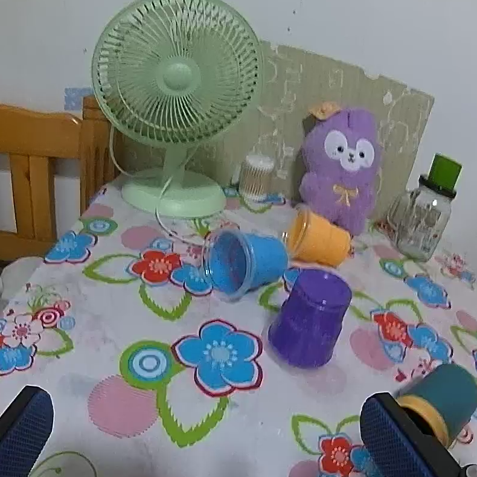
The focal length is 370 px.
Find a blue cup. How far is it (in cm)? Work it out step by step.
Location: (244, 264)
Endpoints: (205, 258), (283, 273)
Size in the image = sqrt((283 - 205)^2 + (273 - 258)^2) = 79 px
True size ≈ 9.3 cm
Distance from the camera = focal length * true size / size in the image = 370 * 9.3 / 79 = 43.6 cm
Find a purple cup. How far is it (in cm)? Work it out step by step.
Location: (311, 318)
Endpoints: (289, 365), (335, 272)
Size in the image = sqrt((335 - 289)^2 + (365 - 272)^2) = 104 px
True size ≈ 9.6 cm
Distance from the camera = focal length * true size / size in the image = 370 * 9.6 / 104 = 34.2 cm
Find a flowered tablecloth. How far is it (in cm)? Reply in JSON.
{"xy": [177, 472], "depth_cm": 24.2}
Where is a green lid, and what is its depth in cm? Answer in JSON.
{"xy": [442, 171], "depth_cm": 50.1}
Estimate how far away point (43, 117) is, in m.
0.602
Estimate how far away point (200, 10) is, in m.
0.360
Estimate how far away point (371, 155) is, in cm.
56.7
